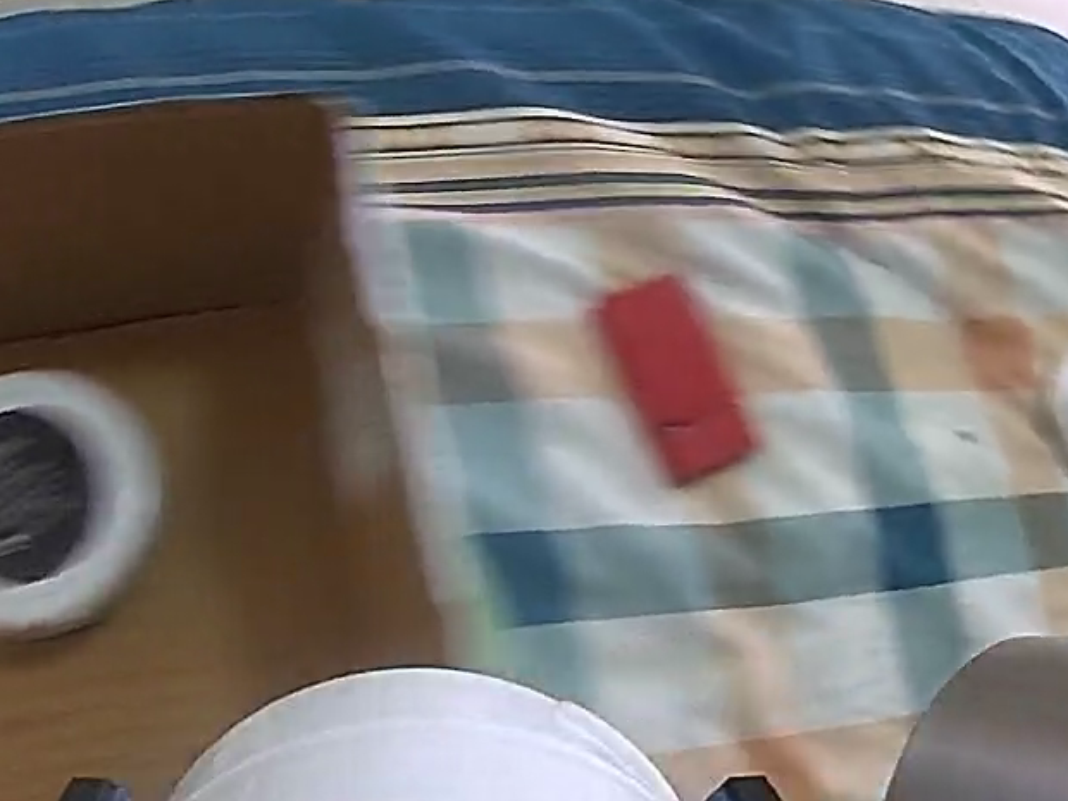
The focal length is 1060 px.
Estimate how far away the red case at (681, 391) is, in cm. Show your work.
Actual span ≈ 7.1 cm
Opposite edges: (631, 283), (719, 472)
Span in pixels = sqrt((719 - 631)^2 + (472 - 283)^2) = 208 px
Distance = focal length * actual span / span in pixels = 1060 * 7.1 / 208 = 36.2 cm
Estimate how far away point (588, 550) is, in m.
0.329
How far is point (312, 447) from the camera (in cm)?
32.1
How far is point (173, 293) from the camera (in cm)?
30.9
